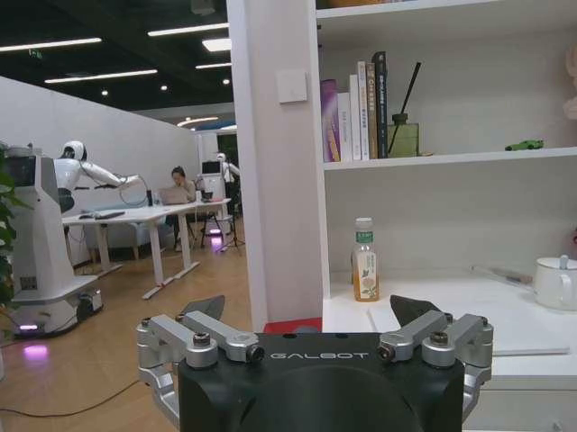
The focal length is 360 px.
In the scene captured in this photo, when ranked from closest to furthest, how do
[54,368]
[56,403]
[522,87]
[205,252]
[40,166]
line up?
[522,87], [56,403], [54,368], [40,166], [205,252]

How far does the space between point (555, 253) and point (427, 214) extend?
396 millimetres

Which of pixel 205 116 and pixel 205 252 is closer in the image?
pixel 205 252

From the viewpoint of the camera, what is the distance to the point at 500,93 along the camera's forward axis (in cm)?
100.2

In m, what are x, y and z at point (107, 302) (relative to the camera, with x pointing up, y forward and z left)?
(-0.715, 3.078, 1.591)

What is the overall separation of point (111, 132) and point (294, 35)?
471.2 cm

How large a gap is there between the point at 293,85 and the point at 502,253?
81.3cm

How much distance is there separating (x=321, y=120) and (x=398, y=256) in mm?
497

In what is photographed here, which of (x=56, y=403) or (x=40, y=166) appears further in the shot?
(x=40, y=166)

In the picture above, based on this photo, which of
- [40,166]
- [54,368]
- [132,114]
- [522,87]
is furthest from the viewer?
[132,114]

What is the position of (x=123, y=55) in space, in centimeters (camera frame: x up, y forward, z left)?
(282.4, 597.3, 283.6)

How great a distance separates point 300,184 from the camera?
1106 mm

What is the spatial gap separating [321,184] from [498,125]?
0.583 metres

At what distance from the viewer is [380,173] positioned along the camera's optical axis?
1065 millimetres

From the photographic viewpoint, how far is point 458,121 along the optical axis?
1.026m

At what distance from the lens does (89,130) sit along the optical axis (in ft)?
14.901

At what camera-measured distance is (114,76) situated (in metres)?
5.933

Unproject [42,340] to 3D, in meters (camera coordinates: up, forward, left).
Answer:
(-0.834, 2.447, 1.721)

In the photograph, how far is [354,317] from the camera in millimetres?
781

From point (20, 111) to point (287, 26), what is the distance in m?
3.742

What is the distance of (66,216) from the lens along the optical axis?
152.43 inches

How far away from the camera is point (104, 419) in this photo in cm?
159.9

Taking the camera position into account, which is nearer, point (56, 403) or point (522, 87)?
point (522, 87)
